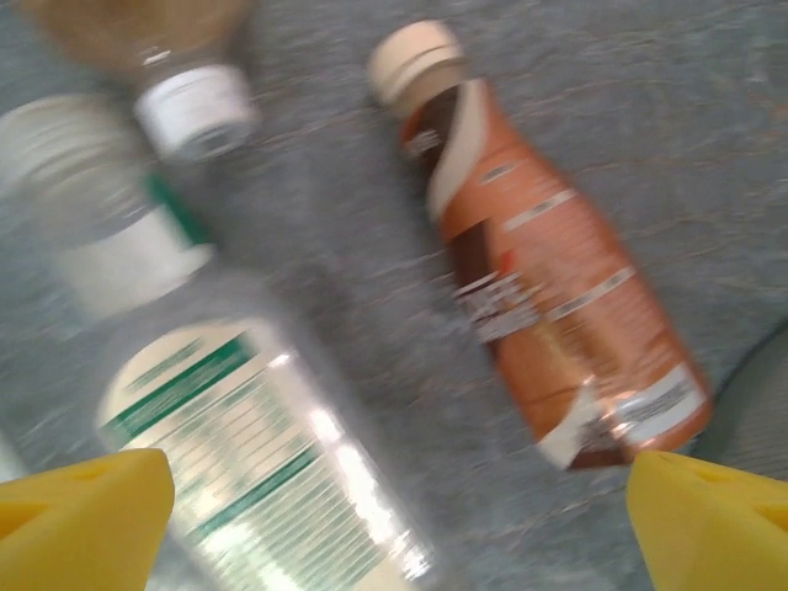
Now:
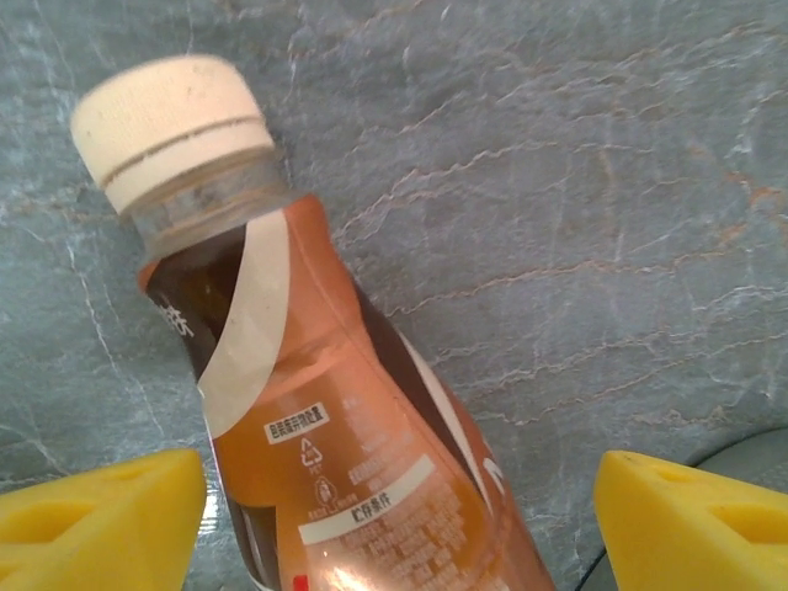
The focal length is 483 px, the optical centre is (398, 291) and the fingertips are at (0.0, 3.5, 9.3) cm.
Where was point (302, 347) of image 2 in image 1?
[494, 142]
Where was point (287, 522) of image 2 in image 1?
[495, 223]
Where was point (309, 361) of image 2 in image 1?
[499, 150]
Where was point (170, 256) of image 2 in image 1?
[425, 103]
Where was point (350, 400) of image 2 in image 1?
[523, 161]
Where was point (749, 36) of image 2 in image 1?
[740, 8]
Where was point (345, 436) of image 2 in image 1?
[522, 176]
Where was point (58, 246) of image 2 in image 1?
[344, 142]
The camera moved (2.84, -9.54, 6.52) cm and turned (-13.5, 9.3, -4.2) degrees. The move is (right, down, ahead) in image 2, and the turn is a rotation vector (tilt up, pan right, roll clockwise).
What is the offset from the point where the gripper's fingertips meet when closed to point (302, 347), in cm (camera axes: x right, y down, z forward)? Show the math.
Same point in image 1: (494, 142)
Lens distortion: small
With the camera's turn undone = (494, 142) rotated by (13.5, -9.3, 4.2) degrees = (436, 15)
Disparity in y = 15 − 347 = -332 px
Pixels from centre = 15 − 291 = -276 px
Depth = (focal length × move down − pixels from centre × move ahead) / disparity = (483 × (-9.54) − (-276) × 6.52) / (-332) = (-4607.82 − (-1799.52)) / (-332) = -2808.3 / (-332) = 8.5 cm
Right of the camera = (x − centre x) × depth / focal length = (302 − 398) × 8.5 / 483 = -1.7 cm
Down from the camera = (y − centre y) × depth / focal length = (347 − 291) × 8.5 / 483 = 1.0 cm
Offset = (right, down, depth) − fingertips = (-1.7, 1.0, 8.5) − (0.0, 3.5, 9.3) = (-1.7, -2.5, -0.8) cm
If I closed now, would that point be between the fingertips? no
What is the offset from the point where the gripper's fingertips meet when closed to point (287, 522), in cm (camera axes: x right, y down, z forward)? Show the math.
Same point in image 1: (495, 223)
Lens distortion: small
With the camera's turn undone = (495, 223) rotated by (13.5, -9.3, 4.2) degrees = (428, 108)
Disparity in y = 108 − 522 = -414 px
Pixels from centre = 108 − 291 = -183 px
Depth = (focal length × move down − pixels from centre × move ahead) / disparity = (483 × (-9.54) − (-183) × 6.52) / (-414) = (-4607.82 − (-1193.16)) / (-414) = -3414.66 / (-414) = 8.2 cm
Right of the camera = (x − centre x) × depth / focal length = (287 − 398) × 8.2 / 483 = -1.9 cm
Down from the camera = (y − centre y) × depth / focal length = (522 − 291) × 8.2 / 483 = 3.9 cm
Offset = (right, down, depth) − fingertips = (-1.9, 3.9, 8.2) − (0.0, 3.5, 9.3) = (-1.9, 0.4, -1.1) cm
If I closed now, would that point be between the fingertips? yes
